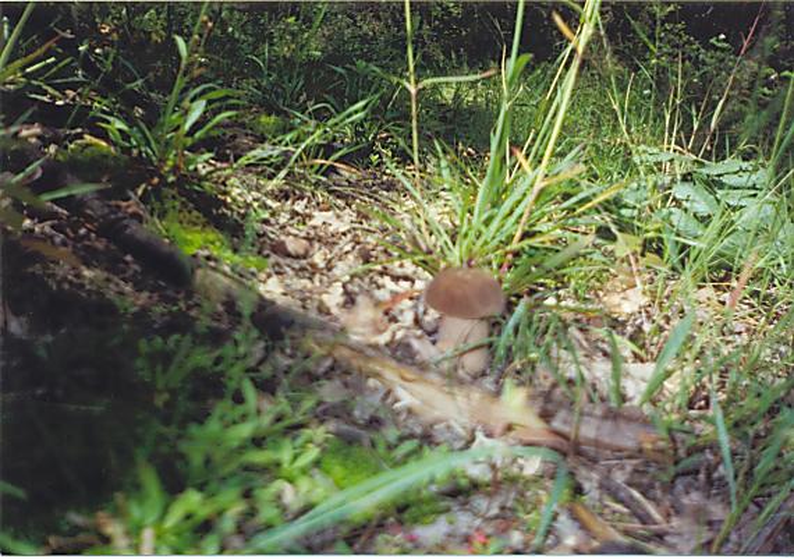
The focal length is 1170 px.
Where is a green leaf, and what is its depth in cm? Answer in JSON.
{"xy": [725, 449], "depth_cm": 120.1}
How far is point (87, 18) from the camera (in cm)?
163.3
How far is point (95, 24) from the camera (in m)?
1.629
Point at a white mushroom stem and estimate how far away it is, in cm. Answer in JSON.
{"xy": [464, 338], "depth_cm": 135.4}
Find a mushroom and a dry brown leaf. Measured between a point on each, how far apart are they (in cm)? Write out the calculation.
Mushroom: at (465, 312), depth ≈ 129.0 cm
Dry brown leaf: at (364, 319), depth ≈ 141.0 cm
Difference in the image plane ≈ 11.6 cm
Depth difference = 141.0 - 129.0 = 12.0 cm
Distance = √(difference in the image plane² + depth difference²) = √(11.6² + 12.0²) = 16.7 cm
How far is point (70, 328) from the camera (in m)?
1.272
